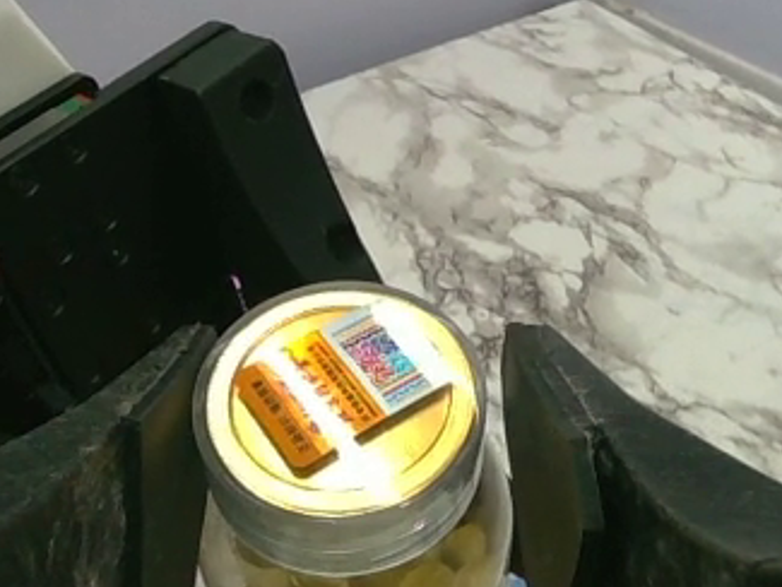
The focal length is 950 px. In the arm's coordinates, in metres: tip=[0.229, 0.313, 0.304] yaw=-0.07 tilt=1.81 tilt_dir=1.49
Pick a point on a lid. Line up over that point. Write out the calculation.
Lid: at (342, 390)
Going straight down, the gripper lands at: (360, 342)
Error right in the picture ≈ -0.002 m
Error up in the picture ≈ -0.019 m
Picture right, in the arm's axes = (cos(yaw), sin(yaw)) = (cos(-0.07), sin(-0.07)) = (0.998, -0.070)
Picture up, in the arm's axes = (-sin(yaw), cos(yaw)) = (0.070, 0.998)
Move = error right × picture right + error up × picture up = -0.002 × (0.998, -0.070) + (-0.019) × (0.070, 0.998) = (-0.003, -0.019) m
Goal = tip + move = (0.229, 0.313) + (-0.003, -0.019) = (0.226, 0.294) m
Length of the move = √((-0.003)² + (-0.019)²) = 0.019 m
Lined up already (within 0.02 m)? 0.019 < 0.02, so yes
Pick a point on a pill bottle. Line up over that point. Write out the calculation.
Pill bottle: at (359, 511)
Going straight down, the gripper lands at: (360, 342)
Error right in the picture ≈ 0.001 m
Error up in the picture ≈ -0.036 m
Picture right, in the arm's axes = (cos(yaw), sin(yaw)) = (cos(-0.07), sin(-0.07)) = (0.998, -0.070)
Picture up, in the arm's axes = (-sin(yaw), cos(yaw)) = (0.070, 0.998)
Move = error right × picture right + error up × picture up = 0.001 × (0.998, -0.070) + (-0.036) × (0.070, 0.998) = (-0.002, -0.036) m
Goal = tip + move = (0.229, 0.313) + (-0.002, -0.036) = (0.227, 0.277) m
Length of the move = √((-0.002)² + (-0.036)²) = 0.036 m
Lined up already (within 0.02 m)? 0.036 ≥ 0.02, so no
